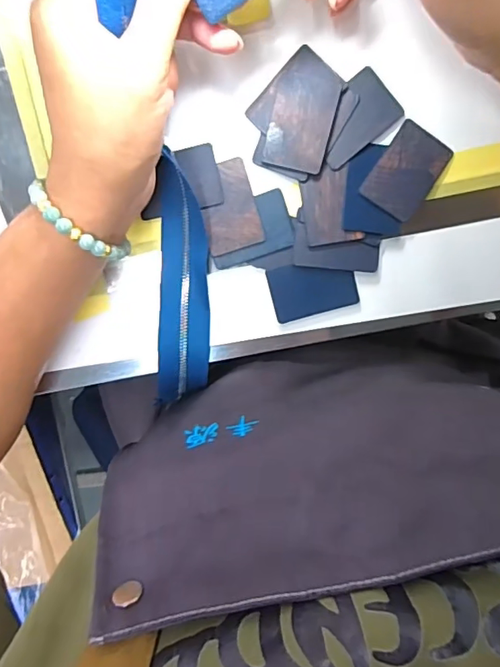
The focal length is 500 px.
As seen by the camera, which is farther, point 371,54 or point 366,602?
point 371,54

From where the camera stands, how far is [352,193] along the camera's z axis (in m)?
0.296

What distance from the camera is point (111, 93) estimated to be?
0.218 metres

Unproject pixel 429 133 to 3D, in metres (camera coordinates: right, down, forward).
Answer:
(0.106, -0.118, 0.297)

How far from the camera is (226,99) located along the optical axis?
0.294m

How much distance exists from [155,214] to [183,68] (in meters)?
0.083

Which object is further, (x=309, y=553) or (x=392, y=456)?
(x=392, y=456)

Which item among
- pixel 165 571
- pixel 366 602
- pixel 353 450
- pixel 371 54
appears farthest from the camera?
pixel 371 54

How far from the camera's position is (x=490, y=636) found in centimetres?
18.0

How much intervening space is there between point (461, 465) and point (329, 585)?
0.076 m

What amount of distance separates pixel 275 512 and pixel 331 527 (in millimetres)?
25

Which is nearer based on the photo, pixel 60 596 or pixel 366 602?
pixel 366 602

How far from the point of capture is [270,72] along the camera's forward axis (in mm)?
291

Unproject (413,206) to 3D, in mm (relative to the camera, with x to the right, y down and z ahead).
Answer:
(97, -75, 298)

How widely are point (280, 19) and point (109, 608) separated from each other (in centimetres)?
30.9

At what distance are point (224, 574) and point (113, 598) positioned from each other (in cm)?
4.6

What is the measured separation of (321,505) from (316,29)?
256 millimetres

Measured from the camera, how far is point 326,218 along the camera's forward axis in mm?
297

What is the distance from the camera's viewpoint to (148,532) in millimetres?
228

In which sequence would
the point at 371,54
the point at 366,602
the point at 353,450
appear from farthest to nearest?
the point at 371,54 > the point at 353,450 > the point at 366,602

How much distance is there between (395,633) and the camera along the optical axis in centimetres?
17.9

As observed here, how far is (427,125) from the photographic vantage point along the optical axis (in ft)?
0.974

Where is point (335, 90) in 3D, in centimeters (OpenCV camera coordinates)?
(4.9, -13.8, 28.5)
